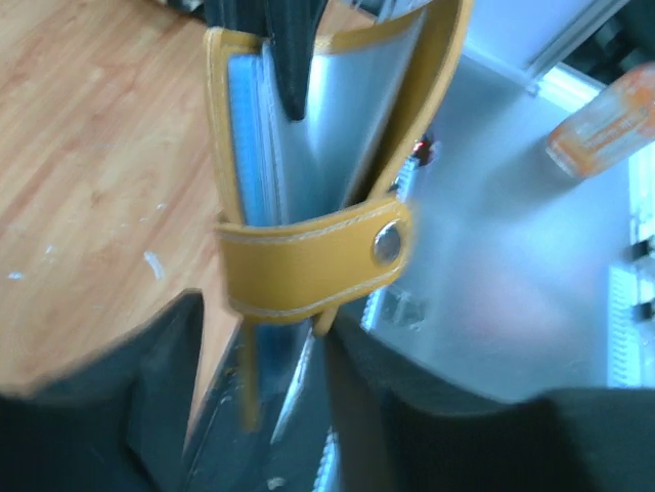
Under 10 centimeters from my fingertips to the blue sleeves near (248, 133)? yes
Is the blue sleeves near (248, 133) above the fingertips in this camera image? yes
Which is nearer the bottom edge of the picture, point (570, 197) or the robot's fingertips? the robot's fingertips
